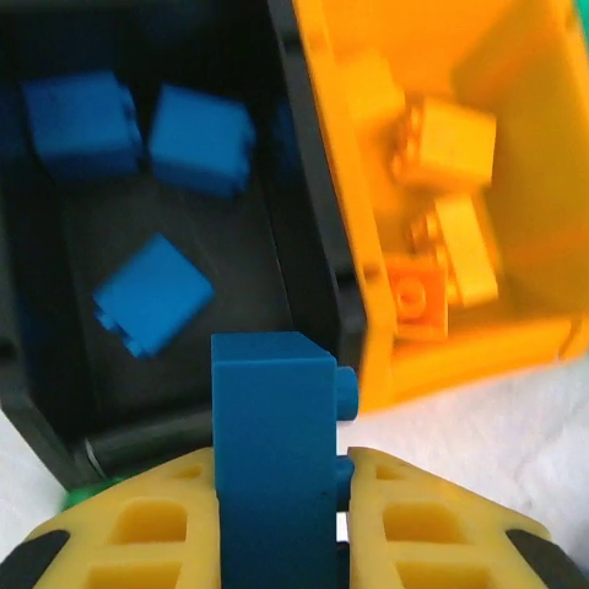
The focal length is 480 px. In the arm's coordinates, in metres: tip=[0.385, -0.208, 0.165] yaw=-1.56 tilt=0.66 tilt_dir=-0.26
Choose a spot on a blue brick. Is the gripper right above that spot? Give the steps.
Blue brick: pixel (271, 423)
Where the gripper would land: (286, 478)
Gap right in the image ≈ -0.007 m
Gap up in the image ≈ 0.013 m
Image right, in the arm's axes = (cos(yaw), sin(yaw)) = (cos(-1.56), sin(-1.56)) = (0.011, -1.000)
Image up, in the arm's axes = (-sin(yaw), cos(yaw)) = (1.000, 0.011)
Move = gap right × image right + gap up × image up = -0.007 × (0.011, -1.000) + 0.013 × (1.000, 0.011) = (0.013, 0.007) m
Target = tip + move = (0.385, -0.208) + (0.013, 0.007) = (0.398, -0.201) m
Length of the move = √(0.013² + 0.007²) = 0.015 m
Lined up (within 0.02 m)? 0.015 < 0.02, so yes
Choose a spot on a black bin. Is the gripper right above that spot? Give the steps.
Black bin: pixel (313, 246)
Where the gripper would land: (286, 478)
Gap right in the image ≈ 0.026 m
Gap up in the image ≈ 0.068 m
Image right, in the arm's axes = (cos(yaw), sin(yaw)) = (cos(-1.56), sin(-1.56)) = (0.011, -1.000)
Image up, in the arm's axes = (-sin(yaw), cos(yaw)) = (1.000, 0.011)
Move = gap right × image right + gap up × image up = 0.026 × (0.011, -1.000) + 0.068 × (1.000, 0.011) = (0.068, -0.025) m
Target = tip + move = (0.385, -0.208) + (0.068, -0.025) = (0.453, -0.233) m
Length of the move = √(0.068² + (-0.025)²) = 0.072 m
Lined up (within 0.02 m)? 0.072 ≥ 0.02, so no
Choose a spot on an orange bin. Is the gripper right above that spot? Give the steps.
Orange bin: pixel (547, 111)
Where the gripper would land: (286, 478)
Gap right in the image ≈ 0.136 m
Gap up in the image ≈ 0.137 m
Image right, in the arm's axes = (cos(yaw), sin(yaw)) = (cos(-1.56), sin(-1.56)) = (0.011, -1.000)
Image up, in the arm's axes = (-sin(yaw), cos(yaw)) = (1.000, 0.011)
Move = gap right × image right + gap up × image up = 0.136 × (0.011, -1.000) + 0.137 × (1.000, 0.011) = (0.138, -0.134) m
Target = tip + move = (0.385, -0.208) + (0.138, -0.134) = (0.523, -0.342) m
Length of the move = √(0.138² + (-0.134)²) = 0.192 m
Lined up (within 0.02 m)? 0.192 ≥ 0.02, so no
